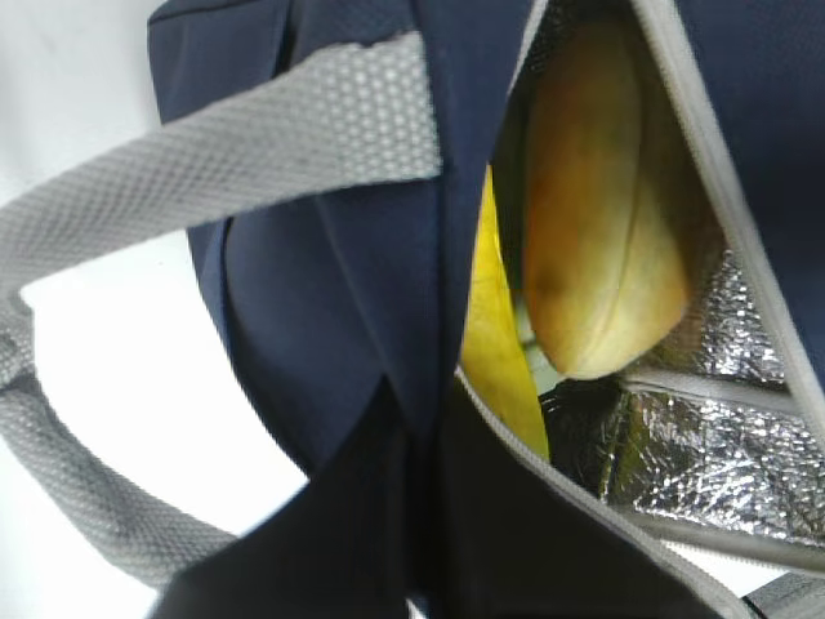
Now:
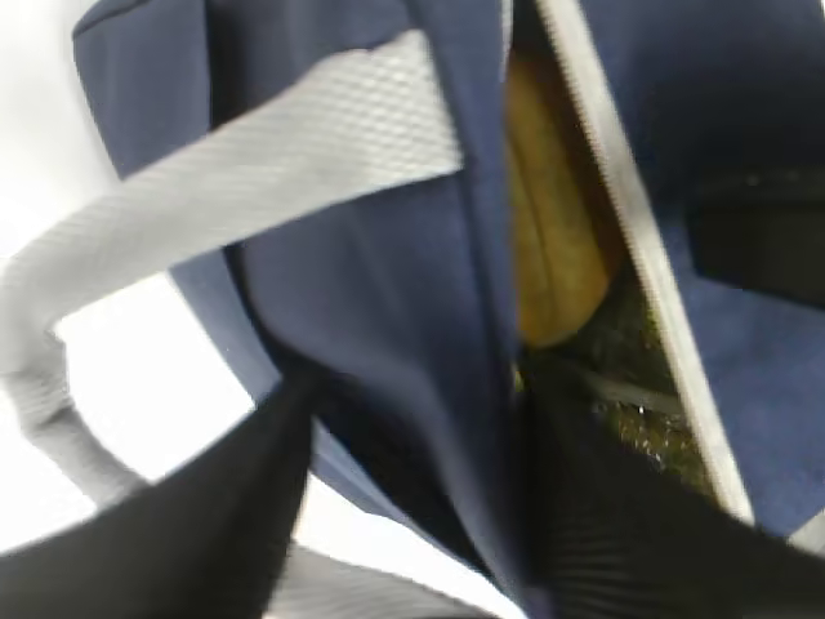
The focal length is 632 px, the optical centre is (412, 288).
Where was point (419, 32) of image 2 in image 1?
moved
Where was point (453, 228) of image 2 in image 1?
moved
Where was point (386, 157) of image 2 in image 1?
moved
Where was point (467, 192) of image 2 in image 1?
moved
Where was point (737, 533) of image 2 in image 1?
on the gripper
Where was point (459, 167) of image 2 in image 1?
moved
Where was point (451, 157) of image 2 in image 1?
moved
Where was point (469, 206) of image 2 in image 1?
moved
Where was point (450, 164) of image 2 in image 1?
moved
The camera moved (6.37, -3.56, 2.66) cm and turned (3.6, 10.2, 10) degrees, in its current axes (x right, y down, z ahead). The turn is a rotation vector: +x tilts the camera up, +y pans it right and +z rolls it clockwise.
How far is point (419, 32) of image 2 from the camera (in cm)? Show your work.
Match in image 1: it moved, so can't triangulate
Depth ~ 9.1 cm
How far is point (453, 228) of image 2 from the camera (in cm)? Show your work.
Match in image 1: it moved, so can't triangulate
Depth ~ 9.8 cm
